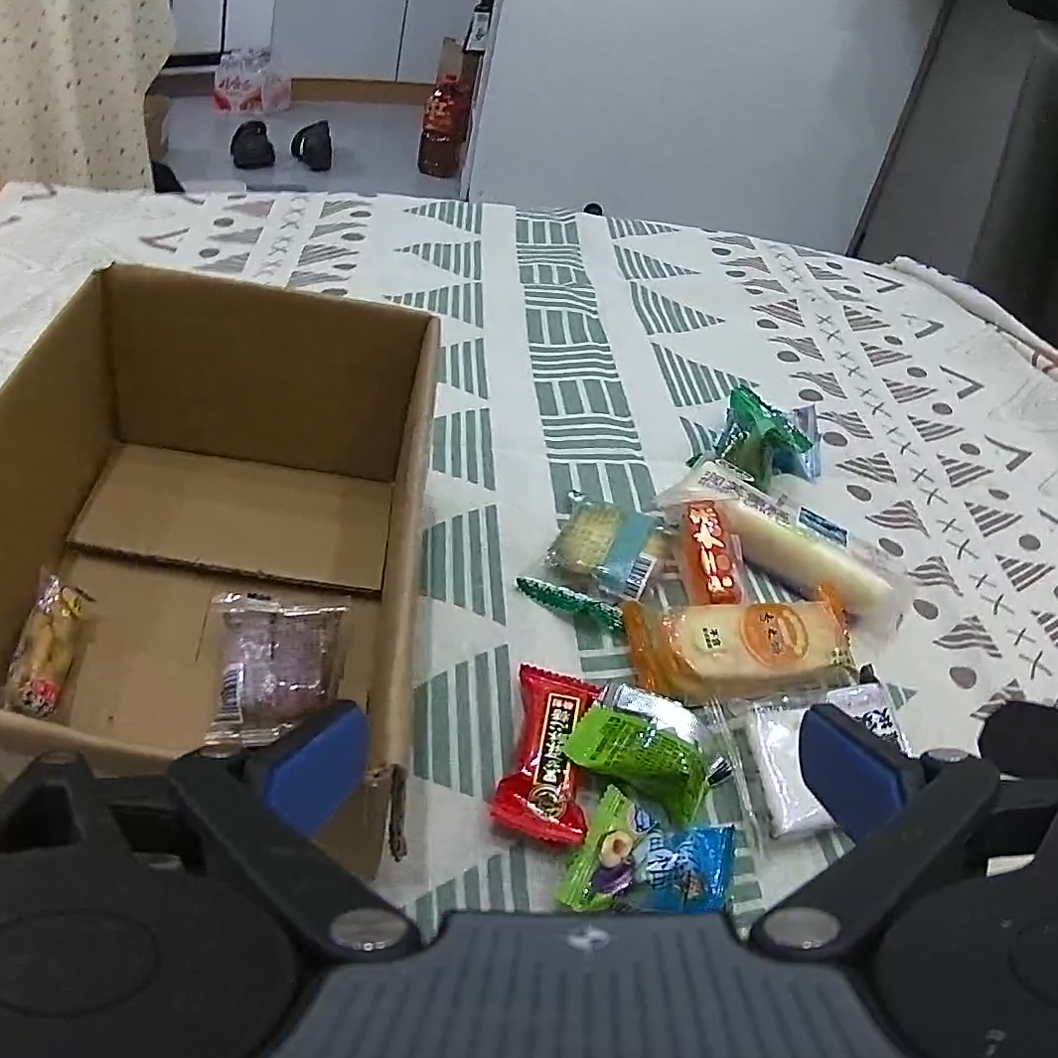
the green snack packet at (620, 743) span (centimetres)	5.2
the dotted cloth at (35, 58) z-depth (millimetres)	520
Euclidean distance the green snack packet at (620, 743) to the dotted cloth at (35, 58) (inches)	36.1
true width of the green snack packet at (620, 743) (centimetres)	2.3
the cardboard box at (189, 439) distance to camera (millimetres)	305
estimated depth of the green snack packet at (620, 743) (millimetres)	247
